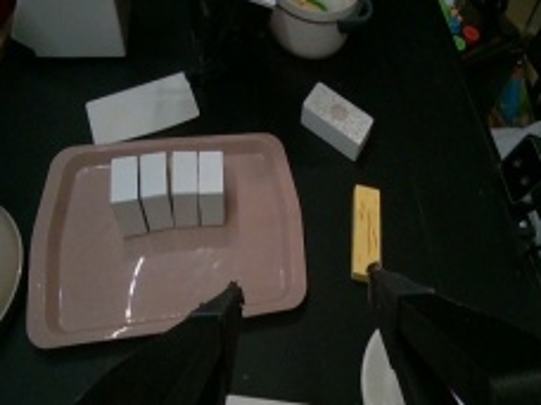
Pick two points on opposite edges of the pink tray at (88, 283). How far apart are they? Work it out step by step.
Real size ≈ 22.8 cm
Edge pixels: (32, 250), (299, 223)
Size in the image = √((299 - 32)² + (250 - 223)²) = 268 px
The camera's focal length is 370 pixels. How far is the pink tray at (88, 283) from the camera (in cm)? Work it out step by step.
Distance = focal length × real size / size in the image = 370 × 22.8 / 268 = 31.5 cm
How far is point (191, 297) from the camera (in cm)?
31.8
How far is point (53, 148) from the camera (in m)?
0.363
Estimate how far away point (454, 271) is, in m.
0.366
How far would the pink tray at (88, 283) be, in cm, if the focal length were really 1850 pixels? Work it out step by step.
Distance = focal length × real size / size in the image = 1850 × 22.8 / 268 = 157.4 cm
